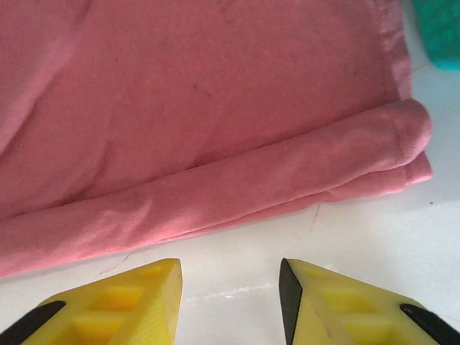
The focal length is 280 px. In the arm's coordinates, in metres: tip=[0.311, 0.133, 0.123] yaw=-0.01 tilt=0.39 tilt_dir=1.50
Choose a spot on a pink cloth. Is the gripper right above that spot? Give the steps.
Pink cloth: pixel (160, 121)
Spot straight below the gripper: (228, 207)
Offset right in the picture ≈ -0.048 m
Offset up in the picture ≈ 0.061 m
Picture right, in the arm's axes = (cos(yaw), sin(yaw)) = (cos(-0.01), sin(-0.01)) = (1.000, -0.010)
Picture up, in the arm's axes = (-sin(yaw), cos(yaw)) = (0.010, 1.000)
Move = offset right × picture right + offset up × picture up = -0.048 × (1.000, -0.010) + 0.061 × (0.010, 1.000) = (-0.047, 0.061) m
Target = tip + move = (0.311, 0.133) + (-0.047, 0.061) = (0.264, 0.194) m
Distance to move = √((-0.047)² + 0.061²) = 0.077 m
Lined up (within 0.02 m)? 0.077 ≥ 0.02, so no
